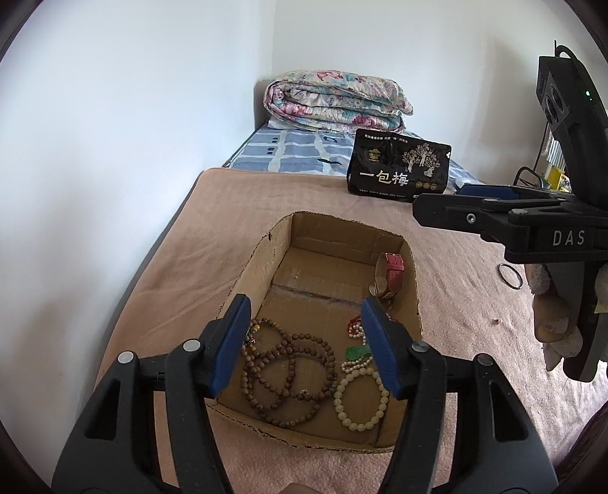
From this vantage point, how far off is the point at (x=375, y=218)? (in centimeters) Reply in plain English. The depth is 44.4 centimetres.
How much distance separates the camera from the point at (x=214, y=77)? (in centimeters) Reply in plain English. Somewhere near 47.0 centimetres.
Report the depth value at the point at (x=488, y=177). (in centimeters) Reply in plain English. It's roughly 163.3 centimetres from the lens.
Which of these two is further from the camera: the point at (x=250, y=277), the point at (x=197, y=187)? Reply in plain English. The point at (x=197, y=187), it's more distant.
